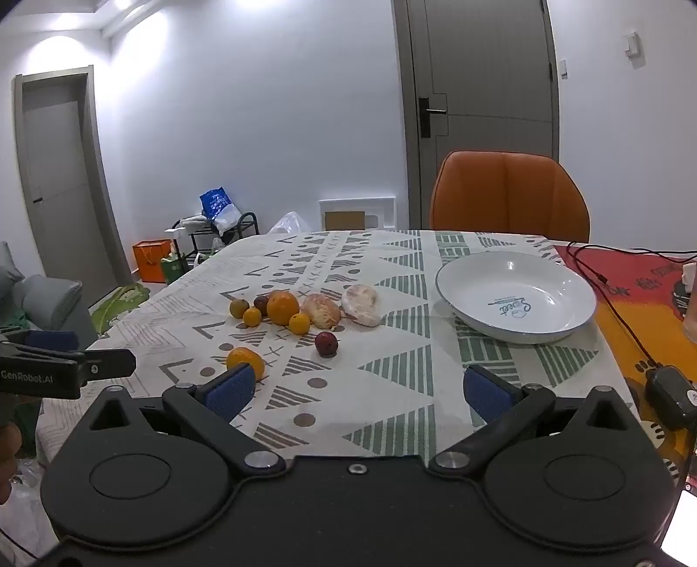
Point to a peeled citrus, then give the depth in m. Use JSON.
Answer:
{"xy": [321, 311], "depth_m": 0.395}

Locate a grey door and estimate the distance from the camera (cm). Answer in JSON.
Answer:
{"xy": [484, 87], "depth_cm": 142.8}

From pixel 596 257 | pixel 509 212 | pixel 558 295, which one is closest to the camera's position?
pixel 558 295

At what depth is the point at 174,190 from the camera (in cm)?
211.0

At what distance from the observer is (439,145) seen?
64.63 inches

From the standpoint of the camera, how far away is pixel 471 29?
50.27 inches

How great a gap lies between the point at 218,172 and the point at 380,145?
1.11m

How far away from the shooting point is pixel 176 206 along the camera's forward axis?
2170 millimetres

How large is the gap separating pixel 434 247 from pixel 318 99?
1.53 m

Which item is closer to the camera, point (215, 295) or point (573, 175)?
point (215, 295)

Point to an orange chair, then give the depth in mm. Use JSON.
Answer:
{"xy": [509, 196], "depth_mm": 840}

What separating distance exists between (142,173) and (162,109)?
56.8 cm

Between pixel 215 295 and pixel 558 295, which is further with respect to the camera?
pixel 215 295

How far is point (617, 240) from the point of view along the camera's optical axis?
96.8 centimetres

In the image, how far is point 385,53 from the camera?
1452 millimetres

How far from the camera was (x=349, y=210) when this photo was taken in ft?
6.21

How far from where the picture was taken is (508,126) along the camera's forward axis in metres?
1.50

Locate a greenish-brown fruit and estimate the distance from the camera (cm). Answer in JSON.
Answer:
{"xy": [238, 308], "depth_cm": 41.4}

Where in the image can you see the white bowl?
(462, 301)

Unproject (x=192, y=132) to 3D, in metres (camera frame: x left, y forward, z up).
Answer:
(1.157, 1.873, 1.088)

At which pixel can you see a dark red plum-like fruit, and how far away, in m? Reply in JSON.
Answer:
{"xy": [326, 343], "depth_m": 0.334}

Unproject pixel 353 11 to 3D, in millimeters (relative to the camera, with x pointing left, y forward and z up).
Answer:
(25, 1349, 1573)

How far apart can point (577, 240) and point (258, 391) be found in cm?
87.7
